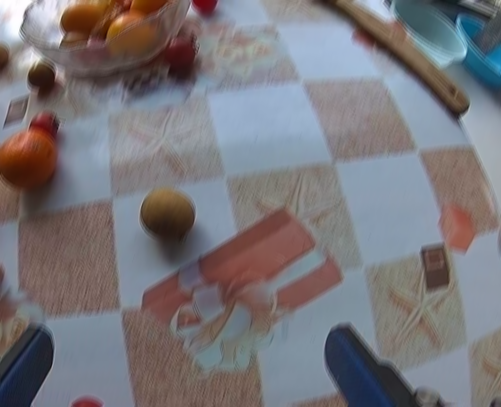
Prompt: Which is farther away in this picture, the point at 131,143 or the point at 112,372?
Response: the point at 131,143

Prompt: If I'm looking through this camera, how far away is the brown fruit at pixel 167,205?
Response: 15.3 cm

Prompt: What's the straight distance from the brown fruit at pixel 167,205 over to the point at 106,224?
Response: 4.4 cm

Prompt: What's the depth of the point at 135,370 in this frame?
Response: 14.0 cm

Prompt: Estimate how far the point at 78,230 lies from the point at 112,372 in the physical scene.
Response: 8.3 cm

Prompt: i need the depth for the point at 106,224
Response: 16.7 cm

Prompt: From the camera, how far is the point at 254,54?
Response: 21.9 cm

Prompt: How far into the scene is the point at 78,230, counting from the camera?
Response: 16.5 cm

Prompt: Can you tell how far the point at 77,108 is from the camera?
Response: 19.5 cm

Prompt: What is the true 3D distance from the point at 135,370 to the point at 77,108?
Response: 17.5 cm

